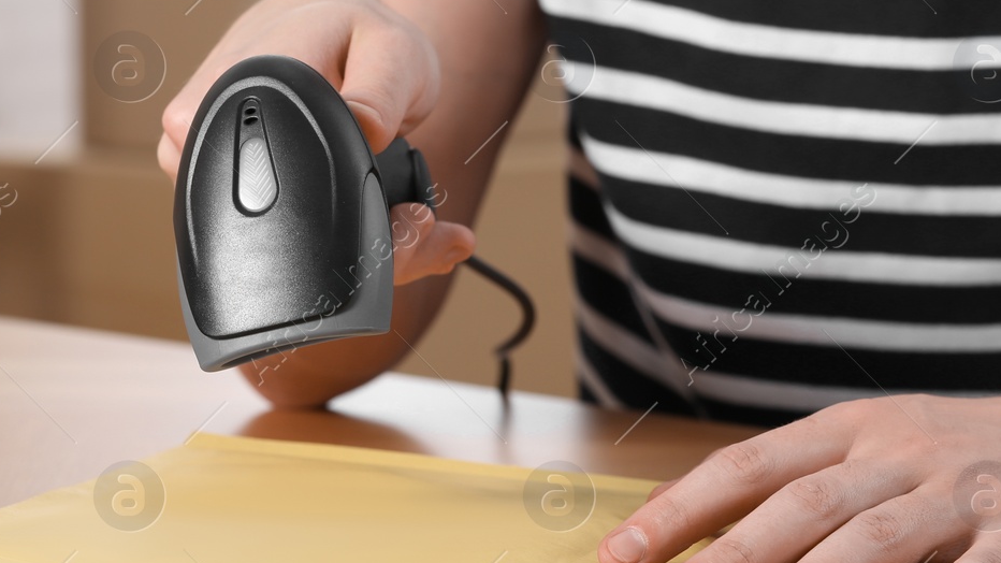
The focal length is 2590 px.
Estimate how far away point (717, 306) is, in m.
0.972
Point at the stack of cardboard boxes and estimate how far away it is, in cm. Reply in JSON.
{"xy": [161, 43], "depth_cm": 176.6}
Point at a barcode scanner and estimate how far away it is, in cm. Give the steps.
Position in the image: (293, 219)
Edges: (215, 82), (504, 391)
Size in pixels = sqrt((504 - 215)^2 + (391 - 82)^2) = 423 px
Physical size: about 11.8 cm
Distance from the camera = focal length * physical size / size in pixels = 2590 * 11.8 / 423 = 72.3 cm
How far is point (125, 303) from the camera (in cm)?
178.8
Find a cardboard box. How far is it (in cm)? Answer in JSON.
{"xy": [135, 282], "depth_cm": 176.5}
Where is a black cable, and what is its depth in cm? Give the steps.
Position in the image: (522, 327)
Edges: (496, 270), (510, 395)
Size in pixels = sqrt((510 - 496)^2 + (395 - 270)^2) = 126 px
Physical size: about 4.4 cm
Distance from the camera = focal length * physical size / size in pixels = 2590 * 4.4 / 126 = 90.4 cm
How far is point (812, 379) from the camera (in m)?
0.962
